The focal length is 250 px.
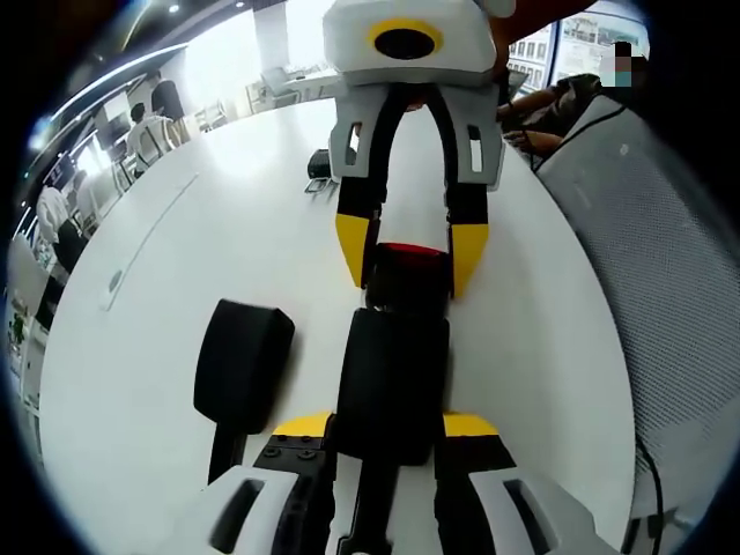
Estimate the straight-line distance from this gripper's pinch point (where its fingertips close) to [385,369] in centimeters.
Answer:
2.8

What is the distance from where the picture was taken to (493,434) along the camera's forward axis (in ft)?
0.250

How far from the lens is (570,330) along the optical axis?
14.2 cm

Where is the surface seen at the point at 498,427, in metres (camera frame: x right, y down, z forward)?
(0.067, 0.076, 0.113)

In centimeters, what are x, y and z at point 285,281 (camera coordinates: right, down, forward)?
(-7.2, -0.9, 17.2)

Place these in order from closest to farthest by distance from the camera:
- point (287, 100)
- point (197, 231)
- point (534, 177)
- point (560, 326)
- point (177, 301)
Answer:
point (560, 326) < point (177, 301) < point (197, 231) < point (534, 177) < point (287, 100)

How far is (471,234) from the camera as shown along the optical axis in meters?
0.130

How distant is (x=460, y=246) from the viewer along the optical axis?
0.439ft

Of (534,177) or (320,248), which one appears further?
(534,177)

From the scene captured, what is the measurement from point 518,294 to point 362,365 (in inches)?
4.97

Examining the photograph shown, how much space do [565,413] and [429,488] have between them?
9.8cm

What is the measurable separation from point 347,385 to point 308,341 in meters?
0.054

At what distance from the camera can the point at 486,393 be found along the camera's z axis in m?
0.125

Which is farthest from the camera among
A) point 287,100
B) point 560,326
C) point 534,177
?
point 287,100

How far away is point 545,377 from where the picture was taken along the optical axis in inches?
4.96

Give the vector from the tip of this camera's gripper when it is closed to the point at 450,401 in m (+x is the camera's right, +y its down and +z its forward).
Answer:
(0.035, 0.002, 0.009)

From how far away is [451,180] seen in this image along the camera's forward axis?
0.124 meters

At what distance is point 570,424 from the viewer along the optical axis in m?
0.106

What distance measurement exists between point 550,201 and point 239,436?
0.366 m

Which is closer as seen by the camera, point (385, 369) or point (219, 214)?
point (385, 369)

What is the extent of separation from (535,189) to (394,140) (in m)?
0.207

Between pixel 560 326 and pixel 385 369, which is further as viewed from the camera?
pixel 560 326

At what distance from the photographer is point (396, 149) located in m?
0.285

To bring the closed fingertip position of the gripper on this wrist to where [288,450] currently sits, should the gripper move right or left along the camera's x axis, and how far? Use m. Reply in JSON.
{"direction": "left", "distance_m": 0.036}

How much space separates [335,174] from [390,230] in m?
0.075

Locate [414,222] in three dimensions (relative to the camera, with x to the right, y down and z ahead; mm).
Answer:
(28, -61, 202)

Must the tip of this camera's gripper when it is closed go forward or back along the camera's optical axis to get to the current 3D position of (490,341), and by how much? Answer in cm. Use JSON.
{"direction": "forward", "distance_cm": 2.7}
